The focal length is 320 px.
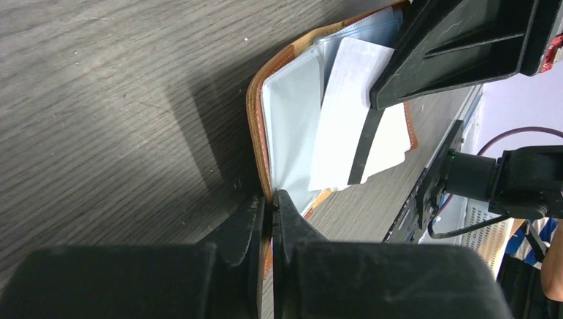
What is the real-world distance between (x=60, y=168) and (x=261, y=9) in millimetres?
98

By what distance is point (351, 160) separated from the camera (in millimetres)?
192

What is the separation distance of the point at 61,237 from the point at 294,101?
0.331ft

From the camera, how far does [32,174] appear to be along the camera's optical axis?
0.081 meters

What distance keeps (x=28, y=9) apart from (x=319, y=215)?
181 millimetres

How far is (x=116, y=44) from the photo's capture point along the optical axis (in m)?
0.090

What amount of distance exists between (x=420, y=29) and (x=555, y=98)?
632 millimetres

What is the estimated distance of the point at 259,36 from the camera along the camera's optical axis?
0.135 meters

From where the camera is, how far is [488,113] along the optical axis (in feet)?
2.285

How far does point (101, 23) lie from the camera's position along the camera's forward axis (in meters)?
0.086

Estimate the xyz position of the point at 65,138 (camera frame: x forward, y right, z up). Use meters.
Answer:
(0.085, -0.060, 0.006)

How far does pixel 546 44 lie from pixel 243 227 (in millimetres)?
174

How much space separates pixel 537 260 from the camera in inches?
54.78

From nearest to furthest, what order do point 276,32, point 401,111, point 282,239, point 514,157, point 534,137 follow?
point 282,239, point 276,32, point 401,111, point 514,157, point 534,137

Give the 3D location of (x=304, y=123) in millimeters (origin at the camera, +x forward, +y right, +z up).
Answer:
(153, 11, 17)

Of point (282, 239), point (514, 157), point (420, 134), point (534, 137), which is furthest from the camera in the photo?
point (534, 137)

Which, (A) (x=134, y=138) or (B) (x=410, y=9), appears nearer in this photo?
(A) (x=134, y=138)

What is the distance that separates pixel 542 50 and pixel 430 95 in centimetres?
21.4

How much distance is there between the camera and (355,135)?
18.6cm

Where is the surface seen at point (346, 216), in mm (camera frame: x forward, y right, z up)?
(250, 51, -45)

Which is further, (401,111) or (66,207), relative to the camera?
(401,111)

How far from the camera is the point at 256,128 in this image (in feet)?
0.408

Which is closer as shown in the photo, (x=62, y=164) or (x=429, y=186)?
(x=62, y=164)
